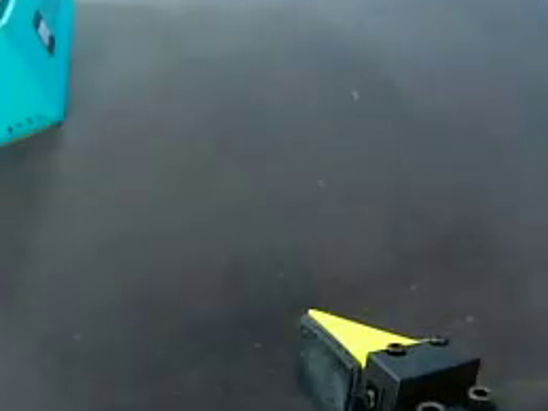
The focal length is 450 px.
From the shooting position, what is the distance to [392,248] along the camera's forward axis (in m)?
0.315

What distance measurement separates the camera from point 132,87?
478mm

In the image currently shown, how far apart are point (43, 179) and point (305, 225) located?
0.883ft

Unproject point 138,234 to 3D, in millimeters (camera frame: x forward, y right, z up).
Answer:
(354, -110, -24)

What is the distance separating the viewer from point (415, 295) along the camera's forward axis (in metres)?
0.292

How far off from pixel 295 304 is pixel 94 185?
0.731ft

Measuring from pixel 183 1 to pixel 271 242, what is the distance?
43.0cm

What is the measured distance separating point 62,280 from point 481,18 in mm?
519

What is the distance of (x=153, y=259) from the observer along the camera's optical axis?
337 millimetres

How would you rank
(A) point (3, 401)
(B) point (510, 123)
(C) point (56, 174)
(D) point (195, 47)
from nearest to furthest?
(A) point (3, 401)
(B) point (510, 123)
(C) point (56, 174)
(D) point (195, 47)

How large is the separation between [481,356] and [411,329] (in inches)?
2.10

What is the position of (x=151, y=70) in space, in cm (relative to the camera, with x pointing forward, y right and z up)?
(49.5, -14.1, 15.8)

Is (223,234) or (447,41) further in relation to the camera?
(447,41)

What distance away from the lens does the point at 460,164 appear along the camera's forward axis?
348 mm

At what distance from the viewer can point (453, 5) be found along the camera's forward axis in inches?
18.86

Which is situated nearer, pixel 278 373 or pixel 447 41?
pixel 278 373

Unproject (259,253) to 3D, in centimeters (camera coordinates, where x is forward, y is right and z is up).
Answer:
(32.9, -1.0, -3.5)

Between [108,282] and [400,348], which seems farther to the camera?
[108,282]

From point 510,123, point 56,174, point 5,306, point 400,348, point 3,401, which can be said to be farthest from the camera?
point 56,174

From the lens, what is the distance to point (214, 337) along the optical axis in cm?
29.4

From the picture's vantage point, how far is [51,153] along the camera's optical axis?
43.3 centimetres

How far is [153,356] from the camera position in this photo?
0.288m

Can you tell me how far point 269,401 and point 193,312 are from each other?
86 millimetres
